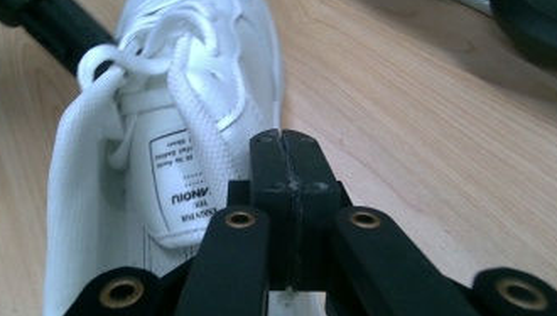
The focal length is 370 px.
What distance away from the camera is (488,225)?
17.1 centimetres

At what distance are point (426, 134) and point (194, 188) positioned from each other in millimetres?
124

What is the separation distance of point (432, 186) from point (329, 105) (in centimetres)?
6.9

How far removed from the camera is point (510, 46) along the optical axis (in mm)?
212

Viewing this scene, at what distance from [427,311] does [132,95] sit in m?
0.133

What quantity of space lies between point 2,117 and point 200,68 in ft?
0.680

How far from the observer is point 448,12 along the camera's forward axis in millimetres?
230

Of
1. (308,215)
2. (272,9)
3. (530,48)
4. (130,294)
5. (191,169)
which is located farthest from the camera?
(272,9)

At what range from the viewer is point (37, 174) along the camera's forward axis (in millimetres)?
222

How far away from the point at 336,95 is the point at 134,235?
0.133 metres

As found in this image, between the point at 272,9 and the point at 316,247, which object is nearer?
the point at 316,247

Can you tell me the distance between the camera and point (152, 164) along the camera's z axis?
0.146 m

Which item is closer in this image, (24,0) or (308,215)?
(308,215)

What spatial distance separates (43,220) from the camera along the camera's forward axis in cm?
20.6

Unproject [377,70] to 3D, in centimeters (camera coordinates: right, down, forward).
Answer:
(5.8, -5.2, 21.9)

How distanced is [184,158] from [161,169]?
0.011m

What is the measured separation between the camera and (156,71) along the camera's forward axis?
14.3 cm

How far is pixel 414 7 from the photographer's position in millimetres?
237

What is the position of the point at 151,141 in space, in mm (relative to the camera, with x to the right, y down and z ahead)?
(-53, -7, 149)

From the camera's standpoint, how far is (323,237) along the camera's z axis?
0.080m

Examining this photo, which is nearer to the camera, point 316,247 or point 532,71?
point 316,247

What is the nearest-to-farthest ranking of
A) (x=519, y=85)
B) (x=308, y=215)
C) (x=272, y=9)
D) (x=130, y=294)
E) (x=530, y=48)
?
(x=130, y=294) → (x=308, y=215) → (x=530, y=48) → (x=519, y=85) → (x=272, y=9)

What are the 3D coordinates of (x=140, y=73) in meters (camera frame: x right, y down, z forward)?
(-0.055, -0.034, 0.141)
